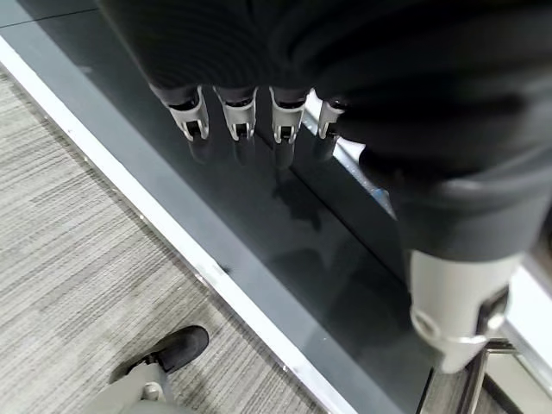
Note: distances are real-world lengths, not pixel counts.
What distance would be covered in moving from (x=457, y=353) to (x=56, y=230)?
695mm

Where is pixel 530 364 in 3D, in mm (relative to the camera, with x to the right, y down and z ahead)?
(209, 118, 222)

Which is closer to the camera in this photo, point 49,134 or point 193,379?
point 193,379

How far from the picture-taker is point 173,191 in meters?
0.51

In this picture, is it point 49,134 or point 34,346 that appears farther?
point 49,134

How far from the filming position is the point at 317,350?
1.668ft

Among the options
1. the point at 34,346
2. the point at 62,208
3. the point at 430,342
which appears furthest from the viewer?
the point at 62,208

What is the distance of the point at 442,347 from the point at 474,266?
0.115 feet

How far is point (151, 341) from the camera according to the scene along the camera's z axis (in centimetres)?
54.8

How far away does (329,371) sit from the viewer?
0.50 m

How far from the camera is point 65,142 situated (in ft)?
2.04

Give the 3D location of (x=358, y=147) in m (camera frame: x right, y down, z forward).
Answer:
(0.062, -0.061, 0.214)

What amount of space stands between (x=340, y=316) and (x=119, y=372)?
17.29 inches

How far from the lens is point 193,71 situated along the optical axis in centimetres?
7.8

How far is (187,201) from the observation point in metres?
0.52

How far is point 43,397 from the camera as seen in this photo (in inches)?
17.95

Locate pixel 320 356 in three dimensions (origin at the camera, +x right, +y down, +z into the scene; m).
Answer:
(0.074, 0.252, 0.506)

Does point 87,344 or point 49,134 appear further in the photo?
point 49,134

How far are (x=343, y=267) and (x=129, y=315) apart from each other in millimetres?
460

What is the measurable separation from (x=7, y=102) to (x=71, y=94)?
0.832 feet

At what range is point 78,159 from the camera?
61.9 cm

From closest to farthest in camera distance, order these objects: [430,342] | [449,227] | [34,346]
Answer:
[449,227]
[430,342]
[34,346]

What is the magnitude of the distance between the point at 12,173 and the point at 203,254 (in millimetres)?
453
